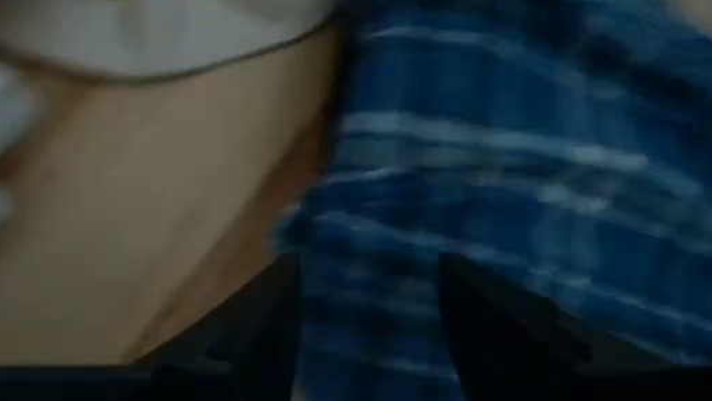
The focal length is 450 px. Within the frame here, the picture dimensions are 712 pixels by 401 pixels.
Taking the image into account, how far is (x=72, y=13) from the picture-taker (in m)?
0.16

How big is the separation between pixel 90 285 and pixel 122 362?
2.9 cm

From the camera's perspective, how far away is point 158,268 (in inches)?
6.27

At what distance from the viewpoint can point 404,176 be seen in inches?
5.16

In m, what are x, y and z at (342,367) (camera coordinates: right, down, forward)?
(-0.004, 0.047, 0.127)

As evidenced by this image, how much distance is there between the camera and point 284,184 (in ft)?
0.62

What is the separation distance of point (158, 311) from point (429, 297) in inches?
3.80

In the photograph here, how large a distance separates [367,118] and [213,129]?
77 mm

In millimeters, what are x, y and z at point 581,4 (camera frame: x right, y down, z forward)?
(71, -62, 144)

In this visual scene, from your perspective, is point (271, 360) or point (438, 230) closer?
point (271, 360)

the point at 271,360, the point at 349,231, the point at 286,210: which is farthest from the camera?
the point at 286,210

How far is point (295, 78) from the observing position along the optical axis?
202mm

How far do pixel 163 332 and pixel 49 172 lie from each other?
69mm

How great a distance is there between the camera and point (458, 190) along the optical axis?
0.14 m

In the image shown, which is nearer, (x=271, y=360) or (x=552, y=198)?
(x=271, y=360)

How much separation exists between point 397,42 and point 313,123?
0.07 m

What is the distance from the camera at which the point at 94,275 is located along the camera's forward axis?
0.486ft

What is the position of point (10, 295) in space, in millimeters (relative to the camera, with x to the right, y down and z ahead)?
(-110, 30, 135)

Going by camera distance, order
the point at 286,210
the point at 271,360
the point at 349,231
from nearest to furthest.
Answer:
1. the point at 271,360
2. the point at 349,231
3. the point at 286,210

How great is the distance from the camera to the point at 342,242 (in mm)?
126

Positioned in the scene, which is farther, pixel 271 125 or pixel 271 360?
pixel 271 125

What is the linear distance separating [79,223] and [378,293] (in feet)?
0.35

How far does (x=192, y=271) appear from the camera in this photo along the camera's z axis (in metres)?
0.17
